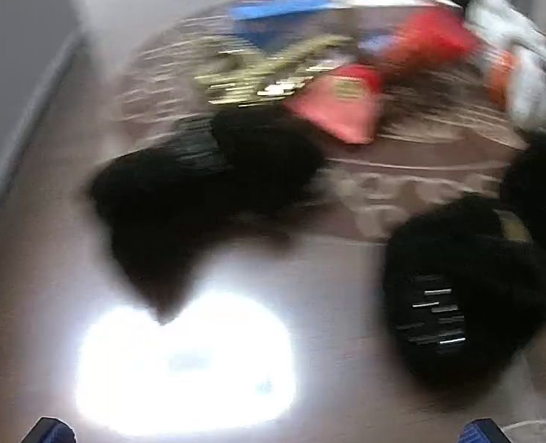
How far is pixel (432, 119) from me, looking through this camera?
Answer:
About 0.326 metres from the camera.
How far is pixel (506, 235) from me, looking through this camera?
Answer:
About 0.189 metres from the camera.
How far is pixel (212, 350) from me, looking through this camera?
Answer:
About 0.215 metres from the camera.
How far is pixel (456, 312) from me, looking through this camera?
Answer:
About 0.181 metres from the camera.
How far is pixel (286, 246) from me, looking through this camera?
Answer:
About 0.253 metres from the camera.
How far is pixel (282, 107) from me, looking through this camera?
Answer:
About 0.302 metres from the camera.
